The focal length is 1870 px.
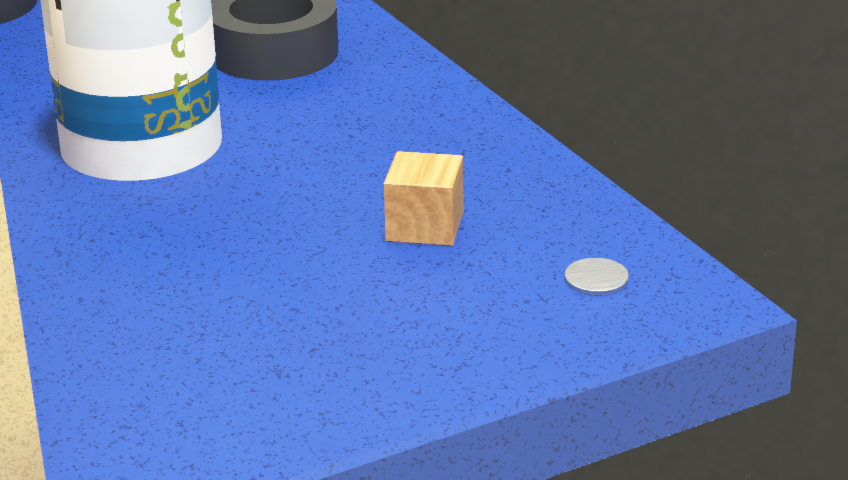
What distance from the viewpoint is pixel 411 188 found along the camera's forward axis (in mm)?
583

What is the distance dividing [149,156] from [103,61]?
3.7 cm

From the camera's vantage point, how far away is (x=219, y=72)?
70.7 centimetres

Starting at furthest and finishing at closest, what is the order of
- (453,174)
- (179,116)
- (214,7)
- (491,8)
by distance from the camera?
(491,8), (214,7), (179,116), (453,174)

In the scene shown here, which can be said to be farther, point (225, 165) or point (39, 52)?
point (39, 52)

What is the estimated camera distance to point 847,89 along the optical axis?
99.8cm

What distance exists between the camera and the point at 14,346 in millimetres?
461

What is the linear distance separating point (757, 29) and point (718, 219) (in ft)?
0.450

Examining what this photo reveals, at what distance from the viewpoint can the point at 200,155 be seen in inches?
25.27

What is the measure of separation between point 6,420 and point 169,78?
181 mm

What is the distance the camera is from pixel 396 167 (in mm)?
592

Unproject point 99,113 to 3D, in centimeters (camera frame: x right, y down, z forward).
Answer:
(-10.8, -4.2, 62.2)

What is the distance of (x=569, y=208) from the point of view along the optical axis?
611 millimetres

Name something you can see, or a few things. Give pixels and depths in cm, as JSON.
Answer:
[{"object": "coin", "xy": [596, 276], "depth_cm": 57.0}]

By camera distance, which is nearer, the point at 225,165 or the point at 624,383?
the point at 624,383

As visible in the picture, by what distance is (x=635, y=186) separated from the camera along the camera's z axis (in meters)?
1.222

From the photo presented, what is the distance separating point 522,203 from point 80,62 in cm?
15.3

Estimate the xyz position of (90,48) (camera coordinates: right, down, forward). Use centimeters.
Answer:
(-10.9, -6.3, 61.0)
